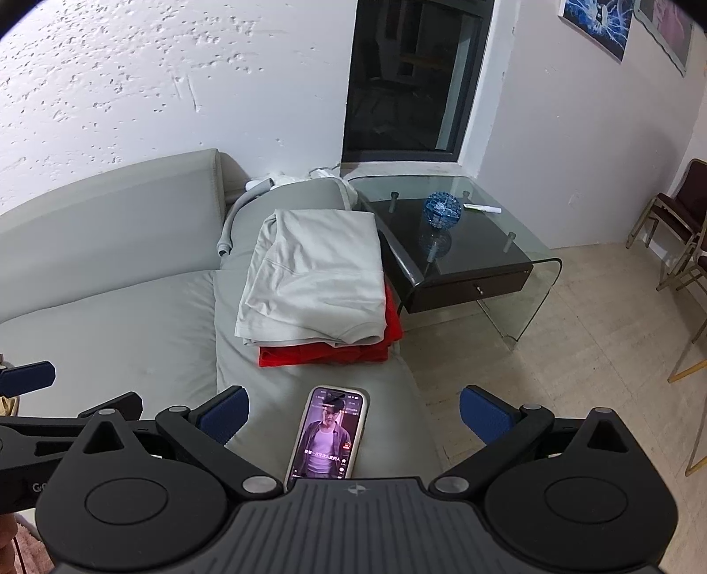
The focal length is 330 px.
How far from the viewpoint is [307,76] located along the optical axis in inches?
25.55

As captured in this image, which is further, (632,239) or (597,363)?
(632,239)

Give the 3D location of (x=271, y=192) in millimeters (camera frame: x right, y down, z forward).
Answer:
(-202, -279, 723)

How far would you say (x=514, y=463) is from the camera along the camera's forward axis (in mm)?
63

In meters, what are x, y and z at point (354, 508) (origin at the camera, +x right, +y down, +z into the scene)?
(0.000, 0.035, 0.050)

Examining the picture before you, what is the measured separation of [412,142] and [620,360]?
4.151 ft

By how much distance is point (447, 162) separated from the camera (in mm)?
1097

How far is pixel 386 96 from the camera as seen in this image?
2.866ft

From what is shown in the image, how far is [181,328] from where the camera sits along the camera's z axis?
57.5 cm

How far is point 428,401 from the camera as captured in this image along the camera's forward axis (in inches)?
35.93

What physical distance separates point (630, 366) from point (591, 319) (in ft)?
0.99

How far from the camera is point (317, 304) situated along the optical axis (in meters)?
0.47

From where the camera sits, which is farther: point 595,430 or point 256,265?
point 256,265

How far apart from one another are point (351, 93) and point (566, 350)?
3.944 ft

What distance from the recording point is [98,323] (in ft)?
1.82

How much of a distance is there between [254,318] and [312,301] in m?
0.09

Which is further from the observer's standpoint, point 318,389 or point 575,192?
point 575,192

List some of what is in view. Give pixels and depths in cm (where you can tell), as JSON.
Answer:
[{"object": "folded white garment", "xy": [316, 278], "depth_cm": 50.3}, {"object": "blue ball", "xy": [442, 212], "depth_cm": 71.5}, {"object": "grey sofa", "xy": [111, 327], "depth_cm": 55.2}, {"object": "glass side table", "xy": [464, 247]}, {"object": "phone", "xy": [329, 435], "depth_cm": 40.4}, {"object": "folded red garment", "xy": [327, 353], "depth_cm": 47.2}]
